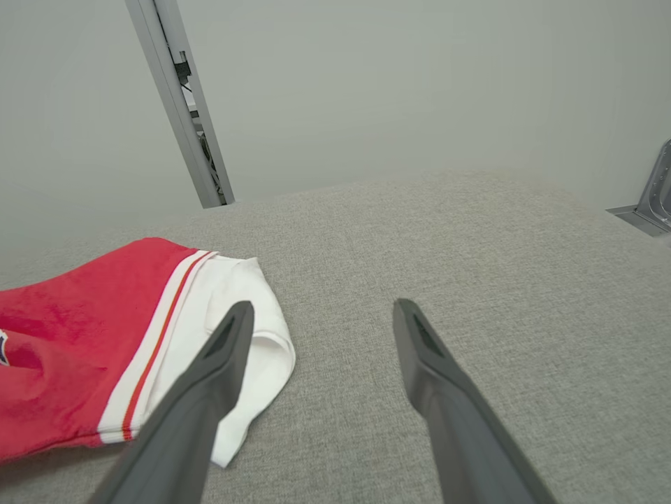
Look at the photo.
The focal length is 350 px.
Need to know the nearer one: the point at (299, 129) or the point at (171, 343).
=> The point at (171, 343) is closer.
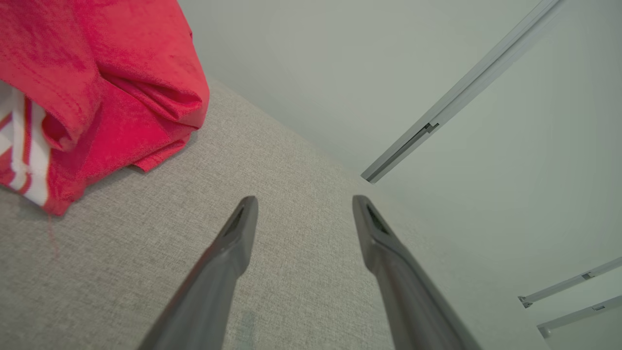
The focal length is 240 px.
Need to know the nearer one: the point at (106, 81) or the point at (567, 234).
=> The point at (106, 81) is closer.
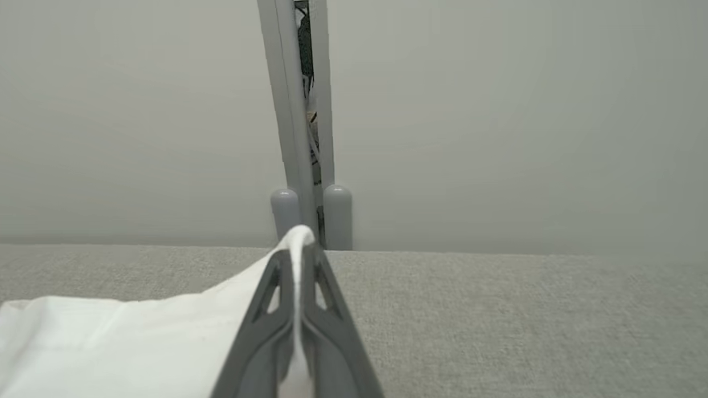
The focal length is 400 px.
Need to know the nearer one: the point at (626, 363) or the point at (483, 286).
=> The point at (626, 363) is closer.
